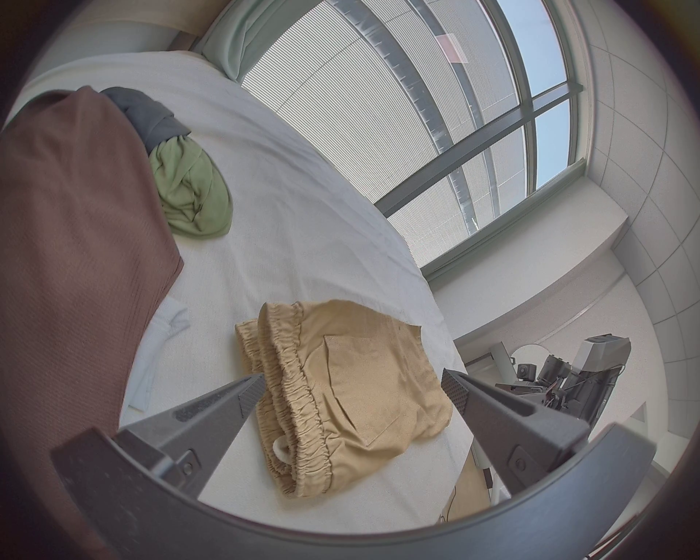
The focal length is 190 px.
In this image, which is closer: the surface at (217,209) or the surface at (356,390)? Comparing the surface at (217,209) and the surface at (356,390), the smaller distance from the camera belongs to the surface at (217,209).
Estimate depth: the surface at (513,187). Give it in meters. Round it. From the viewpoint of this photo, the surface at (513,187) is 1.43 m away.
Let me check the distance from the surface at (513,187) to the surface at (356,390). Give it in meters. Round it. The segment joining the surface at (513,187) and the surface at (356,390) has a length of 2.33 m.
Find the distance between the surface at (379,223) and the camera. Give it in meters. Round it. The depth of the surface at (379,223) is 1.06 m.
Which is further into the scene, the surface at (464,175) or the surface at (274,367)? As for the surface at (464,175) and the surface at (274,367), the farther away is the surface at (464,175).
What's the camera's distance to the surface at (451,195) (meters)? Round it. The surface at (451,195) lies at roughly 1.42 m from the camera.
